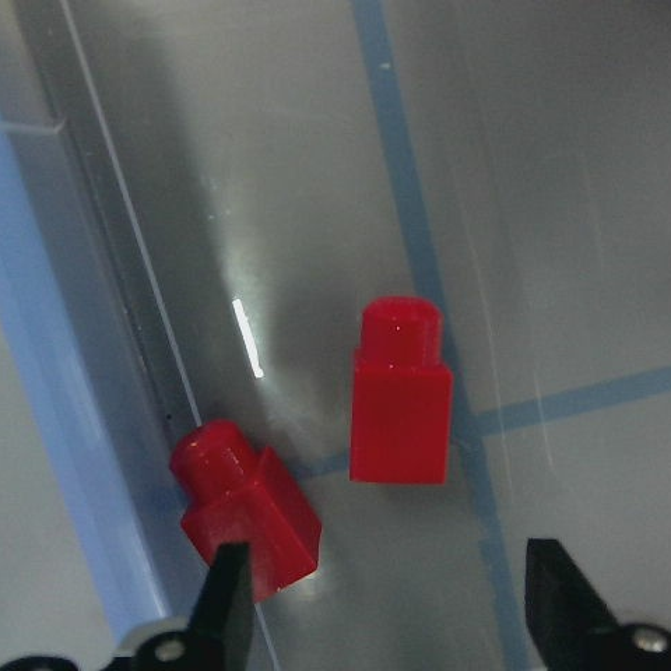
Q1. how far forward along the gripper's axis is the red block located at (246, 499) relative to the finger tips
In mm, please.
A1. 52 millimeters

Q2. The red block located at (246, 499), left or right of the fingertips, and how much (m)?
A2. 0.042 meters left

